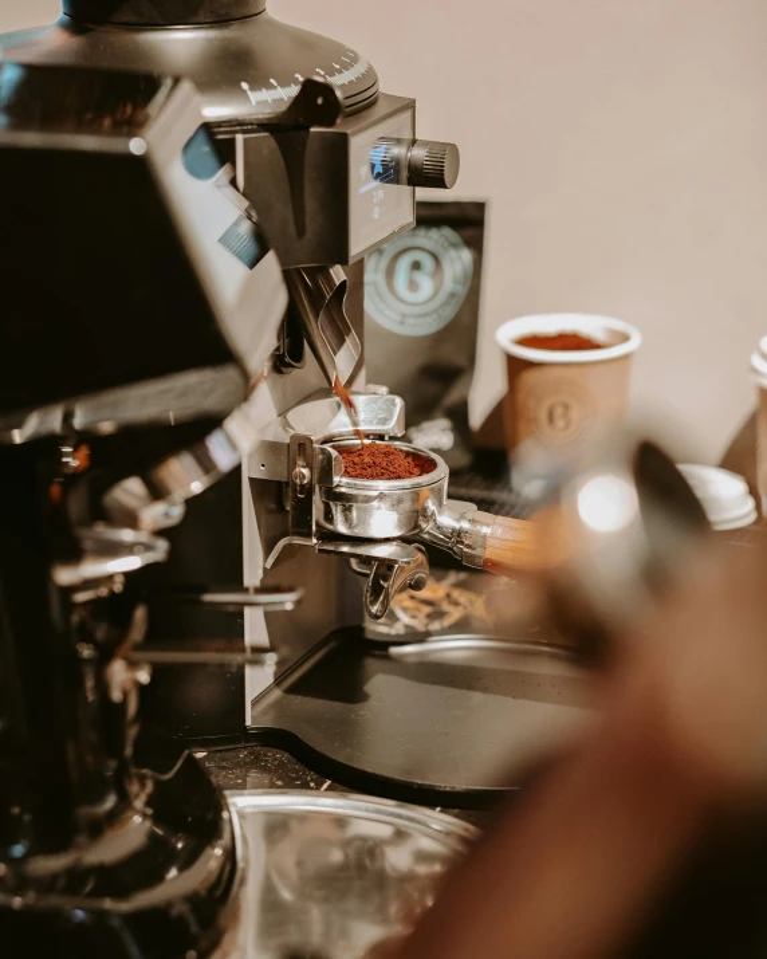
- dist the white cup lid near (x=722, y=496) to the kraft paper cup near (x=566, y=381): 10.8 centimeters
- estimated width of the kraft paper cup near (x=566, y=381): 8.5 centimeters
